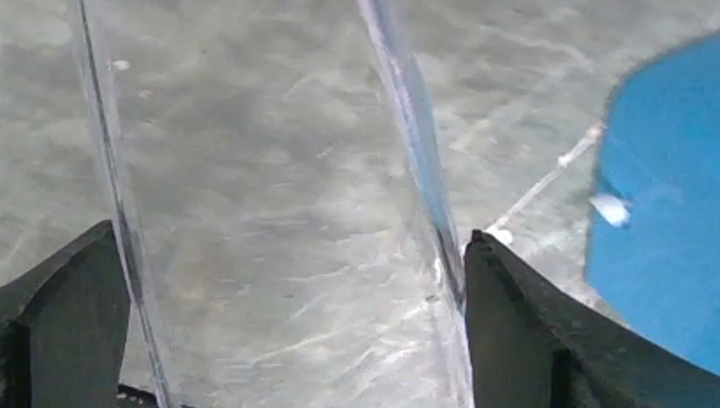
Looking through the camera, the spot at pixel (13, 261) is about 241mm away.
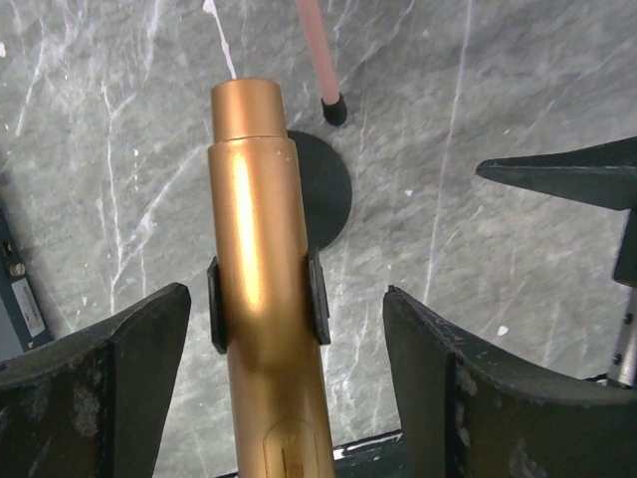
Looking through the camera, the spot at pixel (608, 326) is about 414mm away.
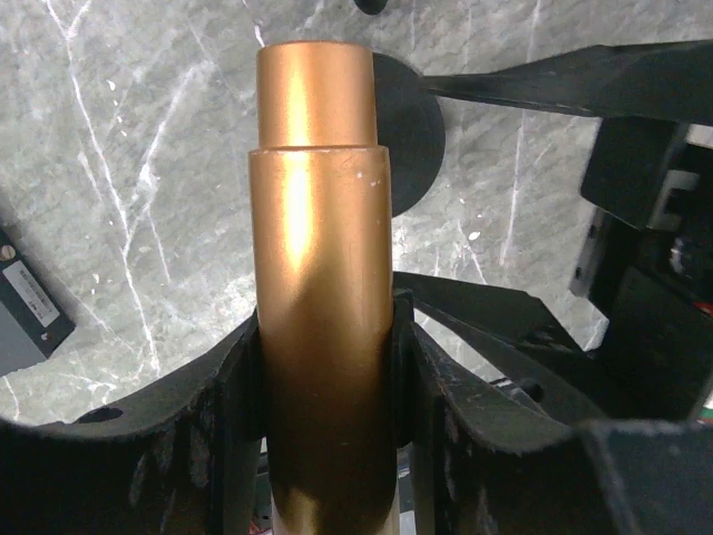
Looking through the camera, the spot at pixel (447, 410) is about 82mm away.
